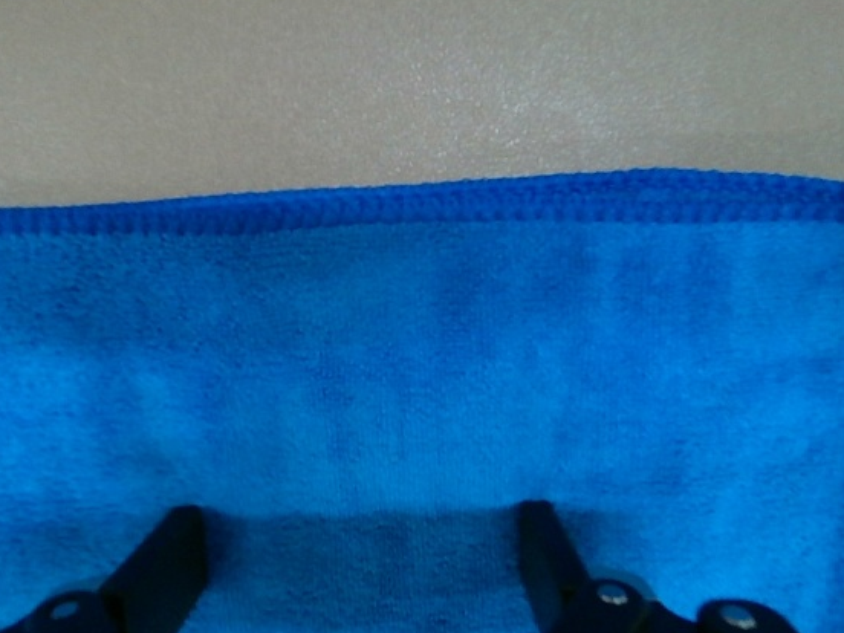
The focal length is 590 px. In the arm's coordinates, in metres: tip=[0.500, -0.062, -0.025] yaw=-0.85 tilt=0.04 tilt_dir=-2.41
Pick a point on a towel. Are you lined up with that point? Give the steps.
Towel: pixel (398, 347)
Going straight down, the gripper lands at: (362, 519)
Offset right in the image ≈ 0.010 m
Offset up in the image ≈ 0.054 m
Image right, in the arm's axes = (cos(yaw), sin(yaw)) = (cos(-0.85), sin(-0.85)) = (0.660, -0.751)
Image up, in the arm's axes = (-sin(yaw), cos(yaw)) = (0.751, 0.660)
Move = offset right × image right + offset up × image up = 0.010 × (0.660, -0.751) + 0.054 × (0.751, 0.660) = (0.047, 0.028) m
Goal = tip + move = (0.500, -0.062) + (0.047, 0.028) = (0.547, -0.034) m
Length of the move = √(0.047² + 0.028²) = 0.055 m
Lined up (within 0.02 m)? 0.055 ≥ 0.02, so no
